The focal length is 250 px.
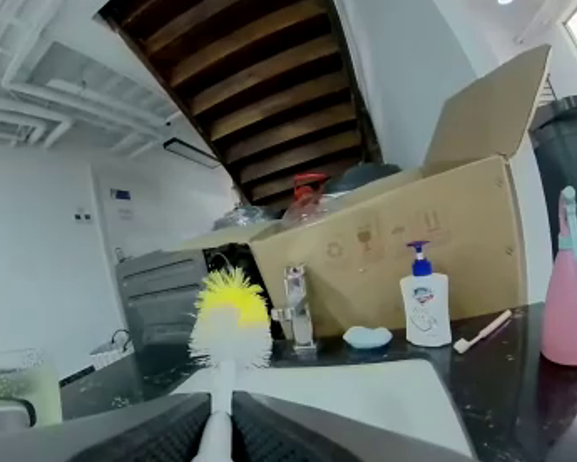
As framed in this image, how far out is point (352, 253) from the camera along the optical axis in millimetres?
496

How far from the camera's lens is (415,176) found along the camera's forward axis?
940mm

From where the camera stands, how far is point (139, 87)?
1972 millimetres

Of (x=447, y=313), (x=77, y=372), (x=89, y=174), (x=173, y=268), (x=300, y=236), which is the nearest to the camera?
(x=447, y=313)

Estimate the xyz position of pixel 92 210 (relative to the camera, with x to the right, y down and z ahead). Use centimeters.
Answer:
(-189.5, -27.1, 203.0)

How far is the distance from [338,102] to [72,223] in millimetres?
2521

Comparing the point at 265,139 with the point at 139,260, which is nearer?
the point at 139,260

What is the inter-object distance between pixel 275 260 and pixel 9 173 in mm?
2422

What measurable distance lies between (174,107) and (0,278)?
7.462 ft

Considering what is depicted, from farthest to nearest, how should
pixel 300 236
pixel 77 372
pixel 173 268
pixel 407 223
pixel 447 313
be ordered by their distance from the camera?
pixel 77 372, pixel 173 268, pixel 300 236, pixel 407 223, pixel 447 313

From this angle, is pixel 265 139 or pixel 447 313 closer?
pixel 447 313

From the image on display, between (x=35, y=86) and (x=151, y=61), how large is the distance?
0.88 m

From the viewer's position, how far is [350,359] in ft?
1.39

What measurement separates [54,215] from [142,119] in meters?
1.28

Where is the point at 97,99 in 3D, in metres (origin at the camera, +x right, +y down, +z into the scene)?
(-1.480, -1.162, 1.624)

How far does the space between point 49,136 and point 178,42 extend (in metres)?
1.43

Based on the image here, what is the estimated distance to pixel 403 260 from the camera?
0.47 meters

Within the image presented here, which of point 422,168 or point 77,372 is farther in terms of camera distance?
point 77,372

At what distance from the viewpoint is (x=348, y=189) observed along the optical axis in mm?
1270

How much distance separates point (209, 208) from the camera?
3991 mm

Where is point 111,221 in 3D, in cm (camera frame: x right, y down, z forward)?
(-180.1, -14.8, 220.3)

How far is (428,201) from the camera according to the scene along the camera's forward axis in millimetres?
446

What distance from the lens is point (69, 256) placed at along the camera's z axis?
1.67m
